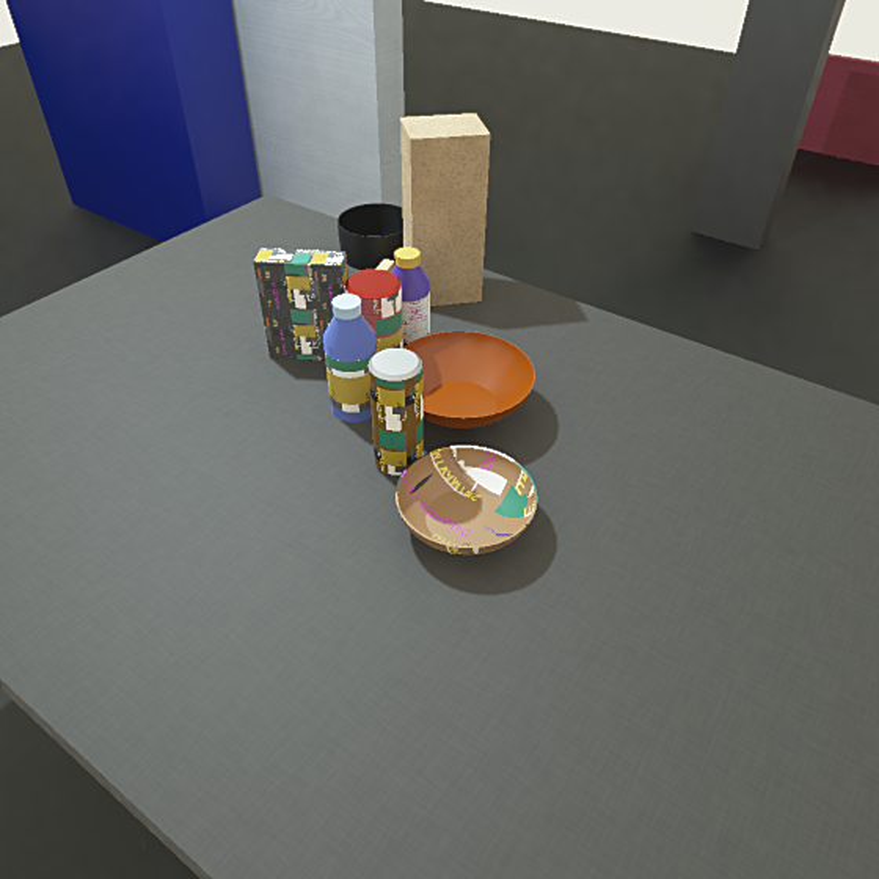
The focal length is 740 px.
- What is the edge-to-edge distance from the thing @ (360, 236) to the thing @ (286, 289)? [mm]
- 198 mm
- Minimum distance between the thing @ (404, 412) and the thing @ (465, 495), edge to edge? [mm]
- 15 mm
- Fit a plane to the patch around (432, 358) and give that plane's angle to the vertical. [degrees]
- 42 degrees
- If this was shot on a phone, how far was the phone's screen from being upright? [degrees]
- 41 degrees
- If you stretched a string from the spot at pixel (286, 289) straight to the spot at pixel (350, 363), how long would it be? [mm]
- 152 mm
